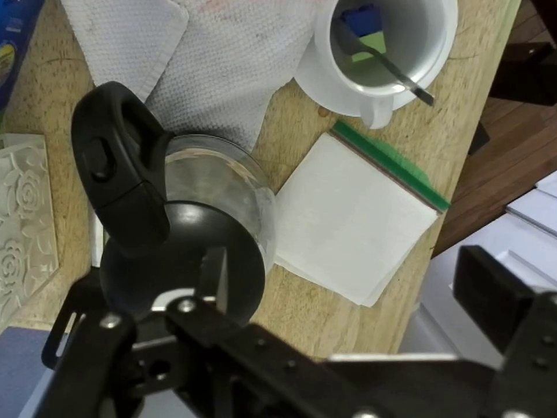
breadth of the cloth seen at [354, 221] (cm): 16.5
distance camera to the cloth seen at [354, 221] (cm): 47.5
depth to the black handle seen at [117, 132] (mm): 275
